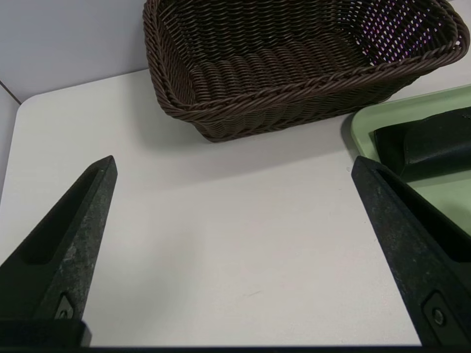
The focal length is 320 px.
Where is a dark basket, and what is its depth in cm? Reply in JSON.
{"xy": [297, 59], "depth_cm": 42.3}
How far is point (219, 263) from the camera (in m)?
0.316
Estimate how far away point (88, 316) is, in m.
0.310
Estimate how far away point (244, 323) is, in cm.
28.7
